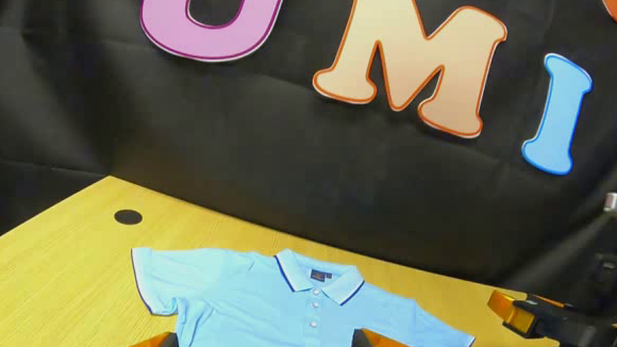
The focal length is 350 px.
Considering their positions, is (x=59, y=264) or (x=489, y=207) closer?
(x=59, y=264)

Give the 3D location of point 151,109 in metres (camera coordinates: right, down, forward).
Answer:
(-0.306, -0.150, 0.612)

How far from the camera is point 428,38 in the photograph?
0.550 meters

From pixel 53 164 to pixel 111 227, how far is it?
295mm

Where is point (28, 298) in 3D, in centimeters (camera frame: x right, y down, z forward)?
(-35.7, 17.8, 29.8)

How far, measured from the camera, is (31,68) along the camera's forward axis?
540 millimetres

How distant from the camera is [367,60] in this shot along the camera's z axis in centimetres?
56.6

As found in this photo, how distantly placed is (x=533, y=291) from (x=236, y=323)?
752 millimetres

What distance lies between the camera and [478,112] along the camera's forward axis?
22.93 inches

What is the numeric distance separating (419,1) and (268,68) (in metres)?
0.320

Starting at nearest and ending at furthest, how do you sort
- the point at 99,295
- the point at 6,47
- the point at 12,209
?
the point at 99,295, the point at 6,47, the point at 12,209

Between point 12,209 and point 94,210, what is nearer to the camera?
point 94,210

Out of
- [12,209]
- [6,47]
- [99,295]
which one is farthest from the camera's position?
[12,209]

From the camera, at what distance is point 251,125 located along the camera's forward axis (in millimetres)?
616

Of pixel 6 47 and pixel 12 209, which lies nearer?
pixel 6 47

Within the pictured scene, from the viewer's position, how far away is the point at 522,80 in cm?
56.2

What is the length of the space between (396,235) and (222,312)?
39.4 cm

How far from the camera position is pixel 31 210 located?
0.642 meters

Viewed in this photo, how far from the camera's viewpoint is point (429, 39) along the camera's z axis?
55.0cm

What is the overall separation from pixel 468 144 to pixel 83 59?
0.799 m

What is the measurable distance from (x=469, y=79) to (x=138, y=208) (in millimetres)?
690

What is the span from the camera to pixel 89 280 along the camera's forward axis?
0.379 metres

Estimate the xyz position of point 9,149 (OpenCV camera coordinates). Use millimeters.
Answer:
(-710, -84, 580)
